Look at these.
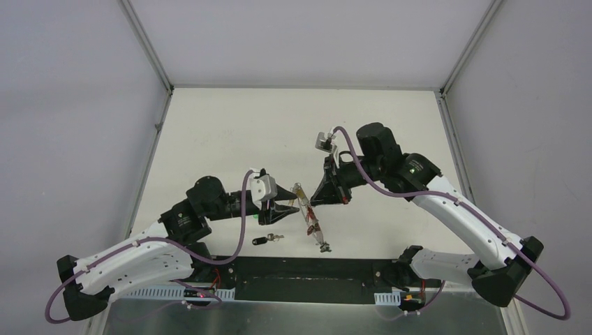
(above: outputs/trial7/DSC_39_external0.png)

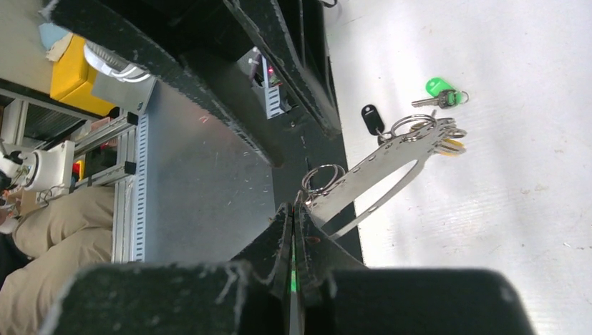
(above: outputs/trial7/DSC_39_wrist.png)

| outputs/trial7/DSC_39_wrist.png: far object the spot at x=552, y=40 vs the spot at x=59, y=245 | spot at x=59, y=245 |
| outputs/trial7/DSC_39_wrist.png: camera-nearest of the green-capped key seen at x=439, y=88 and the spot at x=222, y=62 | spot at x=222, y=62 |
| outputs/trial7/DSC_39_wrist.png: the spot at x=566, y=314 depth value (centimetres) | 29 |
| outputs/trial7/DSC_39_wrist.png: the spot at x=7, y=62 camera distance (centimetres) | 206 |
